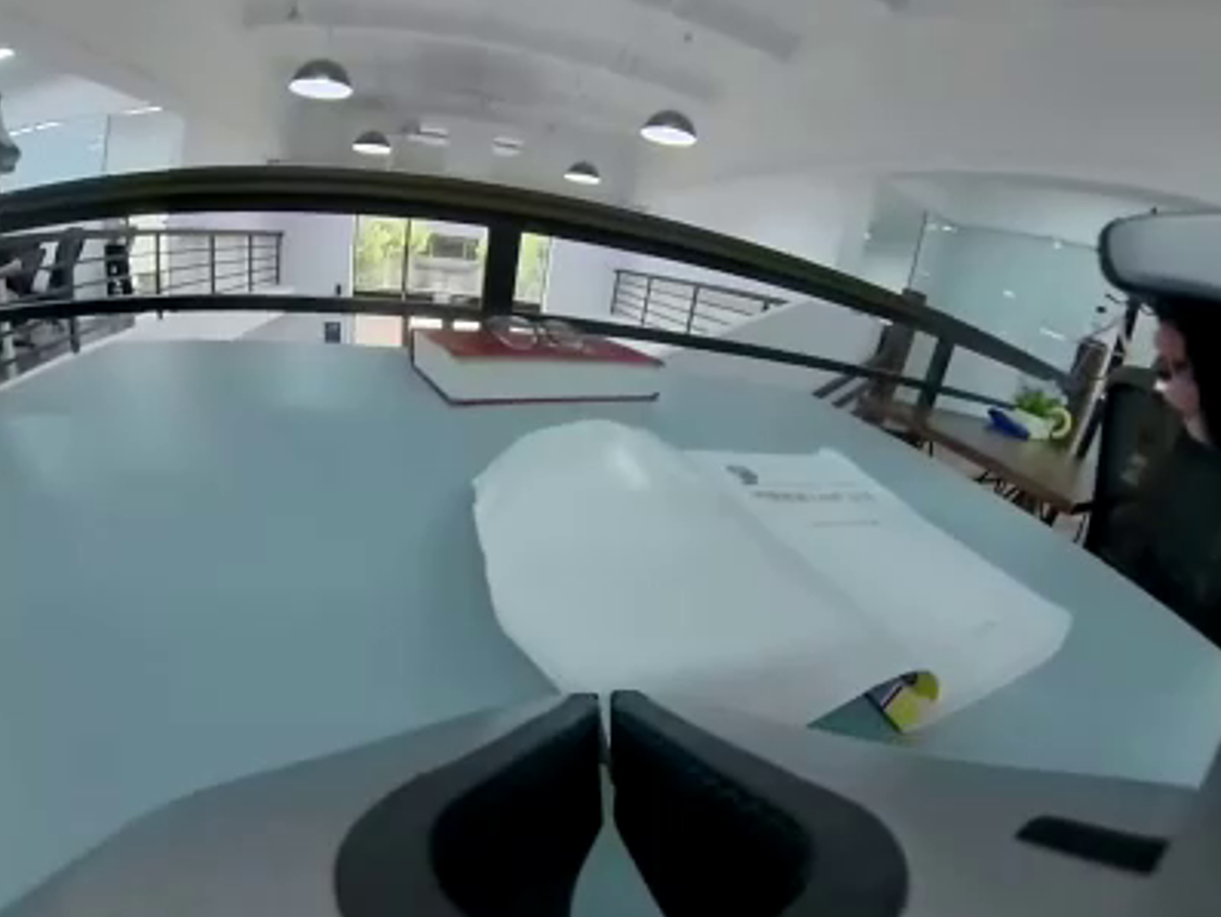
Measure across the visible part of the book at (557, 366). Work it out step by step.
Actual size ≈ 31.2 cm
Edge pixels: (415, 366), (661, 366)
Apparent size = 661 - 415 = 246 px
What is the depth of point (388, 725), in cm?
15.1
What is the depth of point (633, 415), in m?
0.549
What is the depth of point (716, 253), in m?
0.876
